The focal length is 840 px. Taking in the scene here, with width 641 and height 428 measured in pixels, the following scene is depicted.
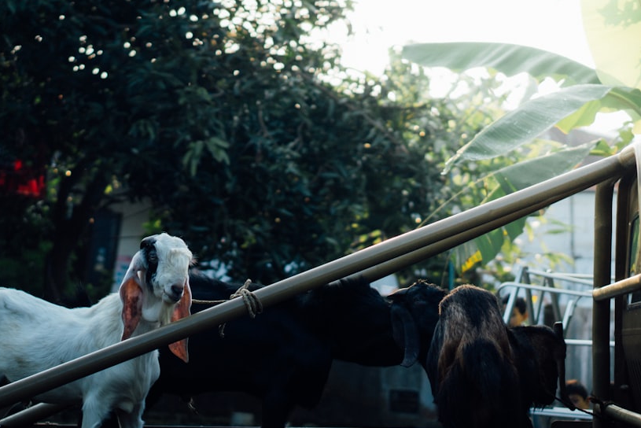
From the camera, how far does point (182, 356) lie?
346 cm

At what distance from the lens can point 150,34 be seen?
7.54 metres

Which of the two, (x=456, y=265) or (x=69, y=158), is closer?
(x=456, y=265)

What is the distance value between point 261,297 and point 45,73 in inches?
219

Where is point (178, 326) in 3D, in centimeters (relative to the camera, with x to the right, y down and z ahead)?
(-51, 40, 304)

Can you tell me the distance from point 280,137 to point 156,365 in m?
4.82

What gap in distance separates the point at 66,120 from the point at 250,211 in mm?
1972

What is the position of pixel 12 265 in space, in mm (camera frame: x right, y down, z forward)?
(-3667, 613, 10040)

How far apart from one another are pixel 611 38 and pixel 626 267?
3103mm

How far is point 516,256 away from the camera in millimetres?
11272

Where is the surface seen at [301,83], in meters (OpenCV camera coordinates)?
(-0.19, -1.32, 8.47)

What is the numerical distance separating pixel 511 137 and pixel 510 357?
2.40m

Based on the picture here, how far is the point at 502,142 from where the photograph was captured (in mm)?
5583

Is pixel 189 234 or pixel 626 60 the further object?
pixel 189 234

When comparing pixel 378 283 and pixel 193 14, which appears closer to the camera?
pixel 193 14

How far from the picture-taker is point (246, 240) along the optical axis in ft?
26.4

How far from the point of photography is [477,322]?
3509mm

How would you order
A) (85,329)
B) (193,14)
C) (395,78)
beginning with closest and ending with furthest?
(85,329), (193,14), (395,78)

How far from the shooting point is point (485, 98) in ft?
33.6

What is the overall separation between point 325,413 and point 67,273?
383 cm

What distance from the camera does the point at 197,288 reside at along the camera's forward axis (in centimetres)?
479

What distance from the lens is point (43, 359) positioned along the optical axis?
3872 mm

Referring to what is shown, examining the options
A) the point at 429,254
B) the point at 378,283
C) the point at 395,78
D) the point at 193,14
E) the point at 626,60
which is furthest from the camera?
the point at 378,283
